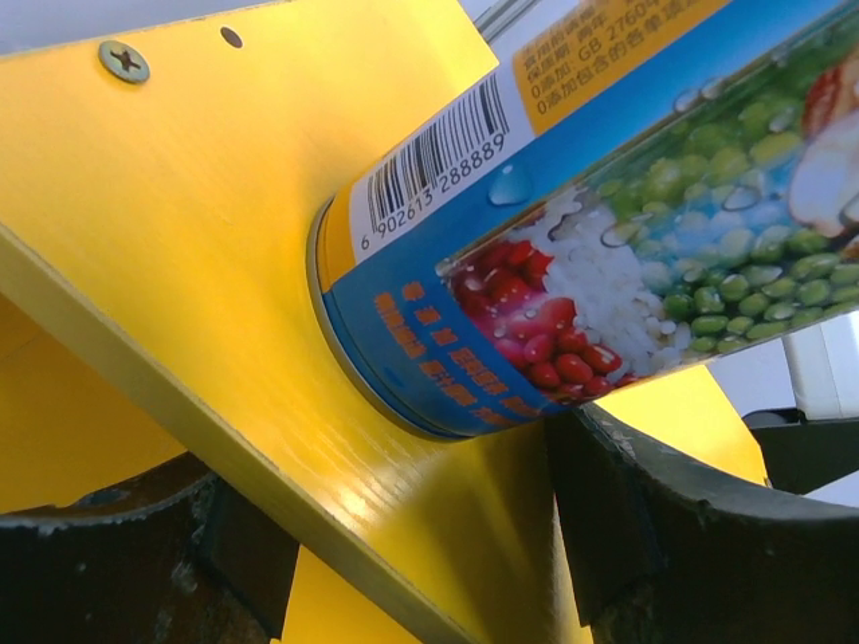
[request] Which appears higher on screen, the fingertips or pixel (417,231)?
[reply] Pixel (417,231).
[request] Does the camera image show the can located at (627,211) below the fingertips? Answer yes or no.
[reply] No.
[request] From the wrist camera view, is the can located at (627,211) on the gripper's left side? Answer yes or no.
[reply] No.
